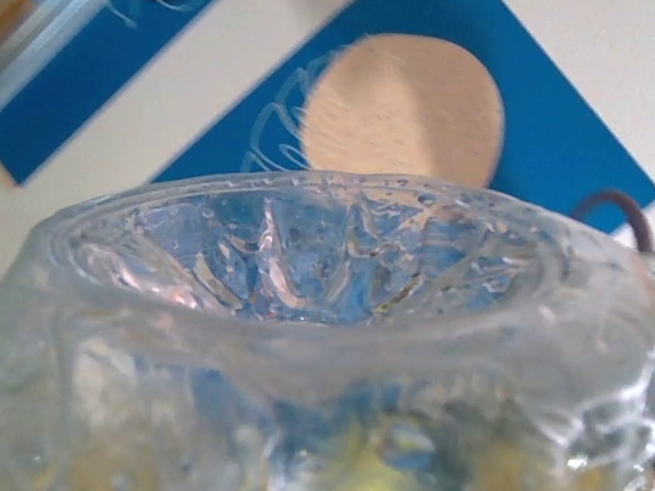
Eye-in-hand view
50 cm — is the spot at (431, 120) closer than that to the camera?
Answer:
No.
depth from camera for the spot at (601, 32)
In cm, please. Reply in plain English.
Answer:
Along the camera's viewing axis, the spot at (601, 32) is 66.6 cm out.
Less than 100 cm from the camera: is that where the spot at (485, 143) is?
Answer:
Yes.
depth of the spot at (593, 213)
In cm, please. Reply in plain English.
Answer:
The spot at (593, 213) sits 68.0 cm from the camera.
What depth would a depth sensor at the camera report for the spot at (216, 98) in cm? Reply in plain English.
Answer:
From the viewpoint of this photo, the spot at (216, 98) is 70.9 cm away.
